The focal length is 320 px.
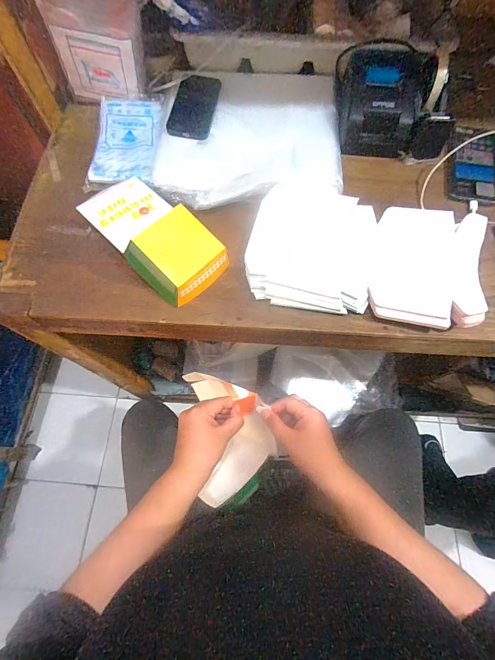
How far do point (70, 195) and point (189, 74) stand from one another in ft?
1.00

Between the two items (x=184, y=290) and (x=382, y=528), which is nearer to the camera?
(x=382, y=528)

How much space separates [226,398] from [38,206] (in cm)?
42.4

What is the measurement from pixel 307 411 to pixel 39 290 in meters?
0.41

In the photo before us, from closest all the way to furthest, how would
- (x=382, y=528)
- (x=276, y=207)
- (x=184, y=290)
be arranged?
(x=382, y=528), (x=184, y=290), (x=276, y=207)

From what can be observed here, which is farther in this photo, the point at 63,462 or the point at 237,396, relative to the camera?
the point at 63,462

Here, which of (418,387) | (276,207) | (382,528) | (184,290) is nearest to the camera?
(382,528)

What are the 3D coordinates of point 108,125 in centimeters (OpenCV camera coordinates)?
(-23.7, -35.0, 54.0)

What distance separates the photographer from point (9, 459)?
3.086 ft

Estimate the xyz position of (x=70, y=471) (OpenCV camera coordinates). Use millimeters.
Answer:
(-592, 476, 1060)

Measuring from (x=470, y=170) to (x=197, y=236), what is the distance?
0.47 meters

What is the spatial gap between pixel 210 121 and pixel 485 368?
858 mm

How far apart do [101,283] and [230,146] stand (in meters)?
0.31

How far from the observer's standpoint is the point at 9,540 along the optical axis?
96.1 centimetres

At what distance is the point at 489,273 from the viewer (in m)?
0.47

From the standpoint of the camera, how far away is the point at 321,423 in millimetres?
395

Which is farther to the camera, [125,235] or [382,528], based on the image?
[125,235]

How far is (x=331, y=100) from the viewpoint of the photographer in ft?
1.81

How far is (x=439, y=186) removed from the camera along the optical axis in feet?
1.73

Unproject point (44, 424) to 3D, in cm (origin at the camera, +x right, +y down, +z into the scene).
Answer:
(-70.4, 32.9, 109.4)

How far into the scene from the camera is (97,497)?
1032 mm

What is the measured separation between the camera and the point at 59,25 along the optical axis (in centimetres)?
44.2

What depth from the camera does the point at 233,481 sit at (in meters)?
0.53
